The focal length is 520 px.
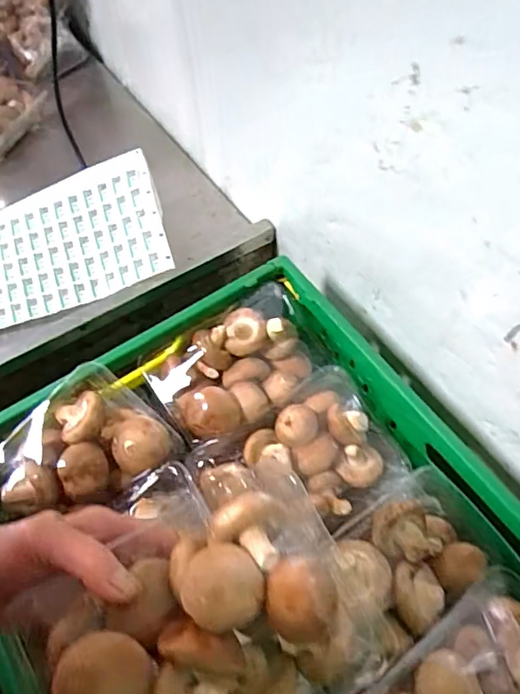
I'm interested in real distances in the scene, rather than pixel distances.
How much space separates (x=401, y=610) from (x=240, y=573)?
19.3 cm

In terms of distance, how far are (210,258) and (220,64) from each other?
0.52 metres

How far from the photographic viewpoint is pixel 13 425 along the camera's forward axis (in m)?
0.45

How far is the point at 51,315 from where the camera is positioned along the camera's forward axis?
1.907 ft

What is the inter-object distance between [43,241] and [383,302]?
1.288 feet

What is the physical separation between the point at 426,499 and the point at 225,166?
1.03 metres

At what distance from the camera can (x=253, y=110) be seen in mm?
1102

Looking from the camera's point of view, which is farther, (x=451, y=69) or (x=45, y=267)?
(x=45, y=267)

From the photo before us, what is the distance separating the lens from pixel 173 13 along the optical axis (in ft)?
2.57

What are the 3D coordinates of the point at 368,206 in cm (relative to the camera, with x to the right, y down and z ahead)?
(9.4, -12.3, 46.9)

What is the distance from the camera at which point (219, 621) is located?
0.25m

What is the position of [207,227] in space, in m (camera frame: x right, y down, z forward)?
(-0.068, -0.150, 0.658)

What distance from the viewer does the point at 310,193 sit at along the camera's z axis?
1.766ft

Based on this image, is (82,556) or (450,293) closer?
(82,556)

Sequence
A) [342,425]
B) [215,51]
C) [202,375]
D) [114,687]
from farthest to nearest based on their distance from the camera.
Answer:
[215,51] > [202,375] > [342,425] > [114,687]

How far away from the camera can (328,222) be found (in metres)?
0.54

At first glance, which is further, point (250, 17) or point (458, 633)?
point (250, 17)

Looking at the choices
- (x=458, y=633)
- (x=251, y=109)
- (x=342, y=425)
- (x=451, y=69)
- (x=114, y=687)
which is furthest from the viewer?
(x=251, y=109)

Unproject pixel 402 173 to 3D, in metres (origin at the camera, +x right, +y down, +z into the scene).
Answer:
(0.108, -0.132, 0.410)

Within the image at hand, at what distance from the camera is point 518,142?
0.31m

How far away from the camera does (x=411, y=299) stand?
0.48m

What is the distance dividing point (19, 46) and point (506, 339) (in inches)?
32.10

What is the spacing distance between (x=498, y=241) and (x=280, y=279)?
22.0 cm
